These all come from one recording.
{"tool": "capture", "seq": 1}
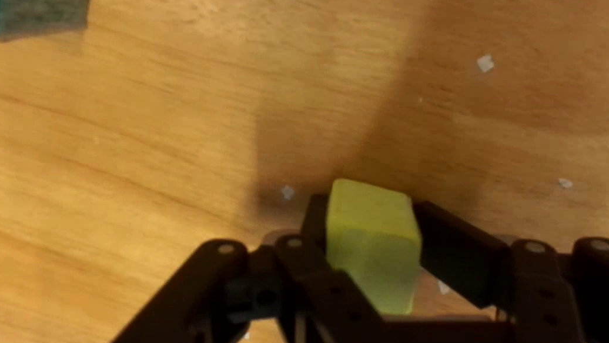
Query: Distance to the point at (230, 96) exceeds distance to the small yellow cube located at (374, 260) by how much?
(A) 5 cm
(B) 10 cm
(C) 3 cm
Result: C
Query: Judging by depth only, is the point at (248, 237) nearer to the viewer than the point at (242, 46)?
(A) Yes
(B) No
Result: B
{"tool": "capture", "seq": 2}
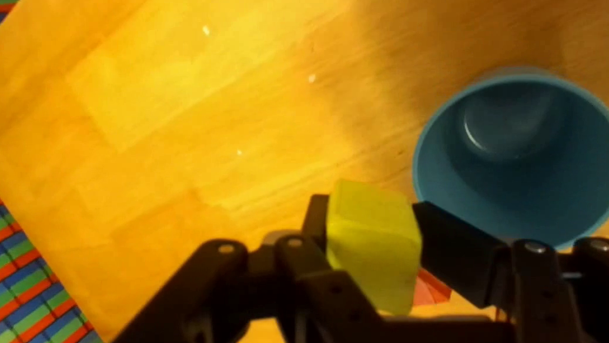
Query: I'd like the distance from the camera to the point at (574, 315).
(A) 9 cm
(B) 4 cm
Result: A
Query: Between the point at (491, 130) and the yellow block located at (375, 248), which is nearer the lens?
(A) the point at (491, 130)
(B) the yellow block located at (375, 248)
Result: B
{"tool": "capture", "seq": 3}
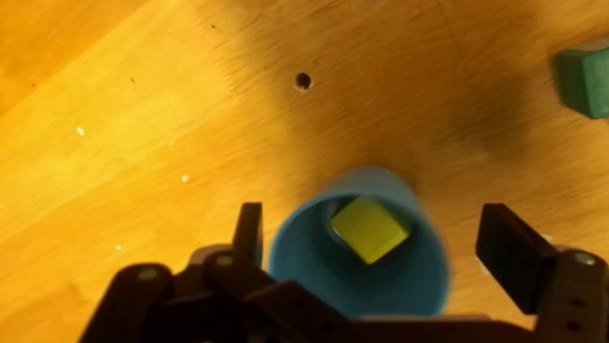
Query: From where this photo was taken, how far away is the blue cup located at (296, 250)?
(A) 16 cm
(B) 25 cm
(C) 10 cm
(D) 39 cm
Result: B
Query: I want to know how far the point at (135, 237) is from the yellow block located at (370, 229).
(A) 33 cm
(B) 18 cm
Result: B
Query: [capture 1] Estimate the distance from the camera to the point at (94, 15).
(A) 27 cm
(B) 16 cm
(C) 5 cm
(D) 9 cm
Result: B
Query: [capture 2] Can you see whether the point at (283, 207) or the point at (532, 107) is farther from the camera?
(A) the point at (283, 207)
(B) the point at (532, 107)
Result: A
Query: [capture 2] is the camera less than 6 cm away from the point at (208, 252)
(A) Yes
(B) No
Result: B
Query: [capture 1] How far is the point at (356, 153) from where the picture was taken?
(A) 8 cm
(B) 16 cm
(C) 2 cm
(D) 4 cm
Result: B
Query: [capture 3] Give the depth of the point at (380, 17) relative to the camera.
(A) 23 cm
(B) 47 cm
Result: A
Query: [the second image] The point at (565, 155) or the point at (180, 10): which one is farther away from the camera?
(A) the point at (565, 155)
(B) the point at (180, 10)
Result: B
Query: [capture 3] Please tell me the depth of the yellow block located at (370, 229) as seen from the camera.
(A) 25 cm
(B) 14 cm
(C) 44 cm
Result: A
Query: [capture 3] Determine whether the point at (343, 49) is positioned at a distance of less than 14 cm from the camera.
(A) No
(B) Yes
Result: A
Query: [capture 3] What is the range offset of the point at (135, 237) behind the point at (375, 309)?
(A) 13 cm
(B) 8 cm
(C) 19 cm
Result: B
